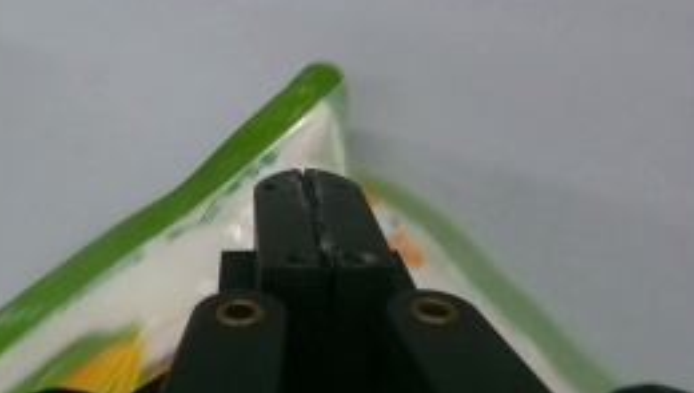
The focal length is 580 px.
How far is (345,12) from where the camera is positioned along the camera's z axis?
7.94 inches

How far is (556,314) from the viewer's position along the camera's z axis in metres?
0.157

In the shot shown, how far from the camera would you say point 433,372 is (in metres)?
0.064

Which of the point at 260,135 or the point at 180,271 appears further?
the point at 260,135

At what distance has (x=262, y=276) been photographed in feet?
0.257

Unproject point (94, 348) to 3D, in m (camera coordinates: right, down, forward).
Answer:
(-0.069, 0.042, 0.151)

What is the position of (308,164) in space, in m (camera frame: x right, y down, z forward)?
(-0.012, -0.010, 0.178)

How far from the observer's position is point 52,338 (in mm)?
151

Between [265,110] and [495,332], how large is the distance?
13.0 centimetres

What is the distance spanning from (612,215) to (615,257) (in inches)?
0.48

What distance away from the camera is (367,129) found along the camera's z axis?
0.599 feet

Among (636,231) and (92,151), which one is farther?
(92,151)

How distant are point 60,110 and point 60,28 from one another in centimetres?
3.9

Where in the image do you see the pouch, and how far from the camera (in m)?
(105, 295), 0.156 m

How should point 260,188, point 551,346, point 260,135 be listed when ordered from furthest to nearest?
point 260,135 > point 551,346 > point 260,188

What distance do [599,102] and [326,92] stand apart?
0.263ft

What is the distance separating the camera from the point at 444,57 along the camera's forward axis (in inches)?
7.53

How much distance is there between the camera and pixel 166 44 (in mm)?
202
